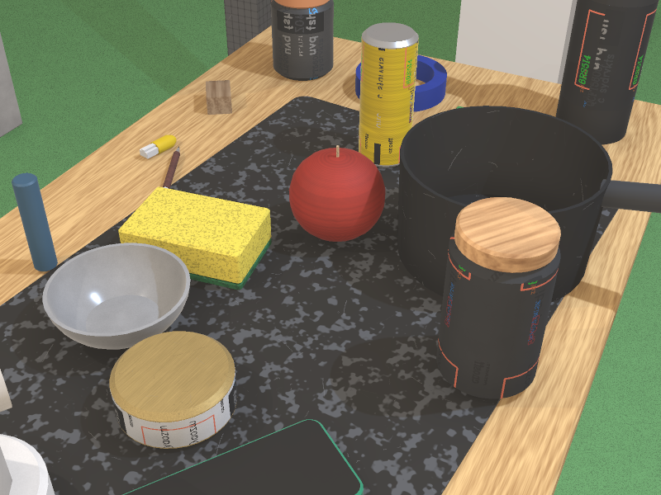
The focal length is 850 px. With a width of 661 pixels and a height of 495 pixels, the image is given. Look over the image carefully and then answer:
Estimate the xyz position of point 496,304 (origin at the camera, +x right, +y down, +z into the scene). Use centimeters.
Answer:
(10.7, 3.6, 54.3)

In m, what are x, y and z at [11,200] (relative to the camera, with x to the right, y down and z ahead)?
(-0.752, -0.110, 1.993)

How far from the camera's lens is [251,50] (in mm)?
1076

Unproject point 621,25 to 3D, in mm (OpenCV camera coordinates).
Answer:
(280, -214, 812)

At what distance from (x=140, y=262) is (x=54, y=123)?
68.57 inches

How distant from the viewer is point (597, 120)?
87.5 cm

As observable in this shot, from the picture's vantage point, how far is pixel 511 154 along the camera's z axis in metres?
0.78

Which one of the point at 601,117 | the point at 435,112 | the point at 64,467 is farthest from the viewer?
the point at 435,112

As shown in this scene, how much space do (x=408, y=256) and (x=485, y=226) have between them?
167 mm

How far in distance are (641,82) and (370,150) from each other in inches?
75.40

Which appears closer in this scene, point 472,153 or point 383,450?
point 383,450

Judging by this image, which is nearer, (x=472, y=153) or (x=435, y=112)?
(x=472, y=153)

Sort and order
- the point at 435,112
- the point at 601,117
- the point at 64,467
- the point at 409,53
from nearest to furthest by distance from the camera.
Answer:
the point at 64,467
the point at 409,53
the point at 601,117
the point at 435,112

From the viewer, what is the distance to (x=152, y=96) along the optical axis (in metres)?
2.41

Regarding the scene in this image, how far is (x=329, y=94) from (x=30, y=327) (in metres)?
0.46

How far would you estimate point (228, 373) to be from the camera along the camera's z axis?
57.5 cm

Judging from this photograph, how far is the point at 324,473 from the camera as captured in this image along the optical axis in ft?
1.78

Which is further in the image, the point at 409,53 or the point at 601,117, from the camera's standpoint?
the point at 601,117

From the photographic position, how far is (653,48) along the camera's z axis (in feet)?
8.83

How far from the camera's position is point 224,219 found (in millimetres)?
714

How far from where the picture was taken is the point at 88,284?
2.227ft

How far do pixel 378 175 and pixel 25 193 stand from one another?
0.29m

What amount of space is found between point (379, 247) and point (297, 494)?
27.3 cm
